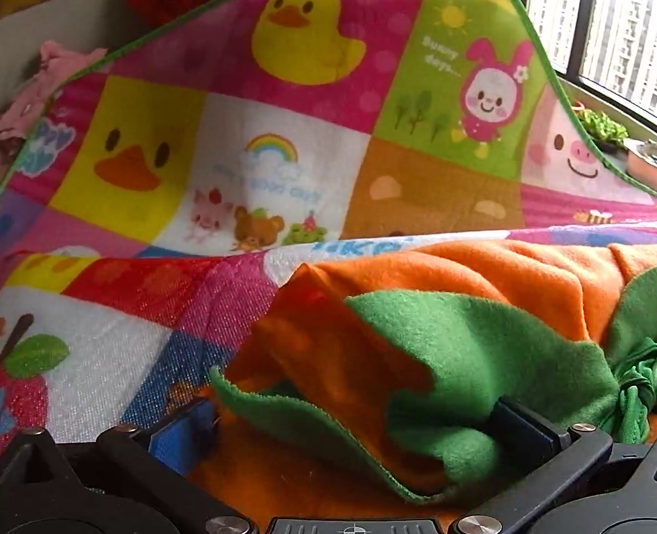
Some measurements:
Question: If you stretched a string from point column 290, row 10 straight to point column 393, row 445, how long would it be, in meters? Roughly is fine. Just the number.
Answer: 0.43

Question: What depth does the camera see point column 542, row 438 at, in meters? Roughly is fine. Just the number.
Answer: 0.10

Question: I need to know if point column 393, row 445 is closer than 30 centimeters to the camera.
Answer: Yes

